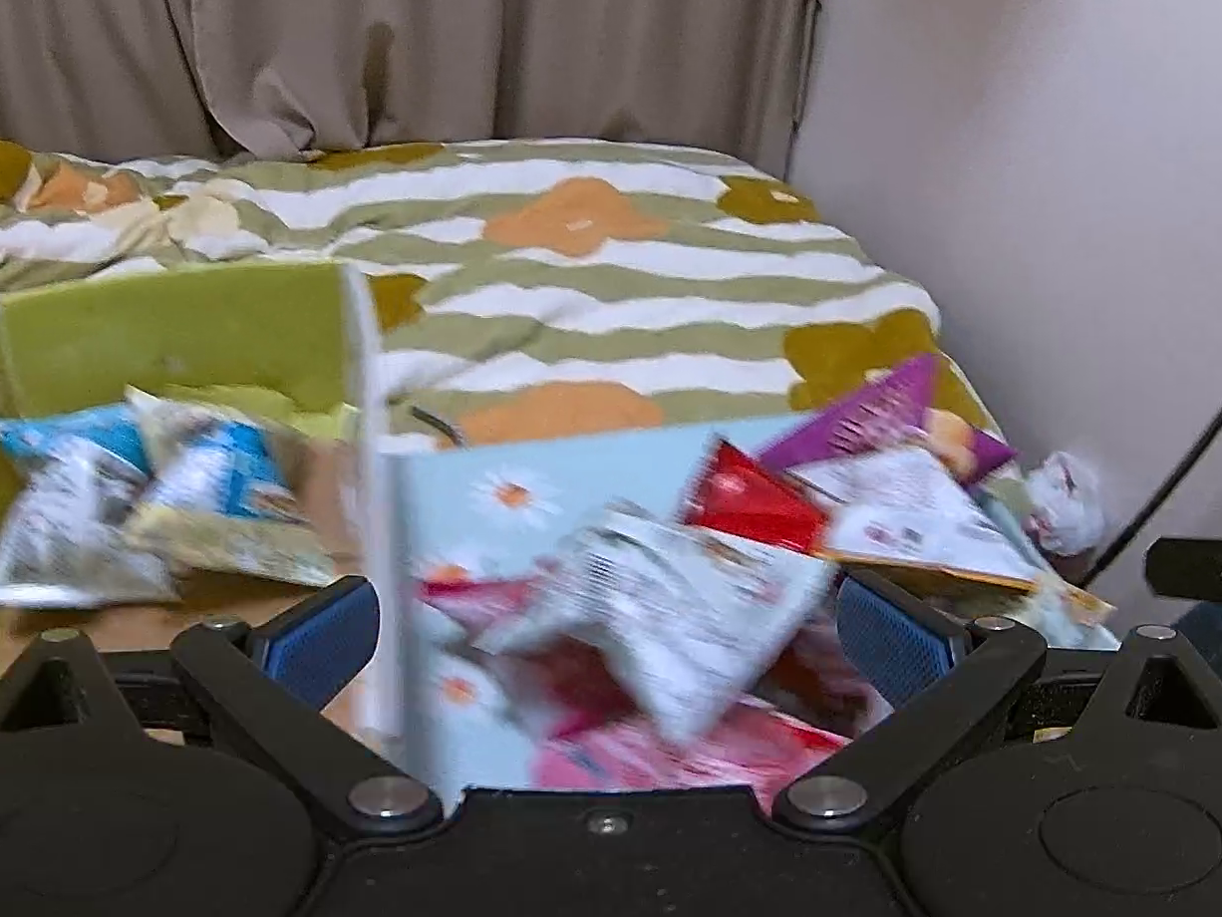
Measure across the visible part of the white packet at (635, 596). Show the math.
True size ≈ 10.0 cm
Edge pixels: (556, 558), (771, 664)
Apparent size = √((771 - 556)² + (664 - 558)²) = 240 px
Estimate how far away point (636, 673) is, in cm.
26.8
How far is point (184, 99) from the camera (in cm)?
119.8
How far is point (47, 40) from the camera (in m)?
1.001
